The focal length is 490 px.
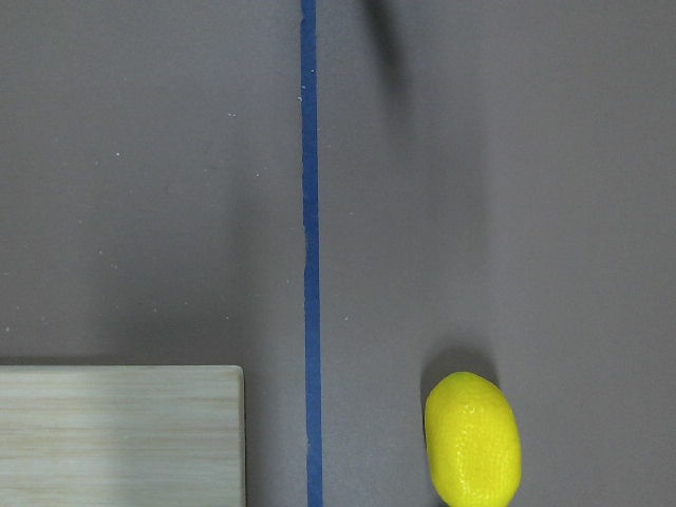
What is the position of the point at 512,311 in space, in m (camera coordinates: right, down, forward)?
(0.114, 0.039, 0.322)

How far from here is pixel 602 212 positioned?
32.2 centimetres

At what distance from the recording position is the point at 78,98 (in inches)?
12.53

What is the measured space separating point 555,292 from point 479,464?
122 millimetres

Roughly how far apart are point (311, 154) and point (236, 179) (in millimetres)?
52

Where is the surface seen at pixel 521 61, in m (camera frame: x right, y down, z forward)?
(0.119, -0.125, 0.320)

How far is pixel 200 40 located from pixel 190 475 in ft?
0.916

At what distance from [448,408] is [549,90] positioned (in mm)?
214

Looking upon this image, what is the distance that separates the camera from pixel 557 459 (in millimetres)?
323

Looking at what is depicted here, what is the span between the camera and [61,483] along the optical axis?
306 mm

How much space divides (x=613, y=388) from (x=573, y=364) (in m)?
0.031

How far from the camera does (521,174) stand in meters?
0.321

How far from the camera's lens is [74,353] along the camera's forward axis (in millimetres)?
320

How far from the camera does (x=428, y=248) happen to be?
321 mm

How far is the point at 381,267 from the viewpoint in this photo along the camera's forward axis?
1.053ft

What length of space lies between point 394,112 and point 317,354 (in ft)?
0.546

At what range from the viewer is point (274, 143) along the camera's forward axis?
0.319 metres

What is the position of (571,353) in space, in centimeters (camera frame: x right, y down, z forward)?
(15.4, 6.7, 32.3)
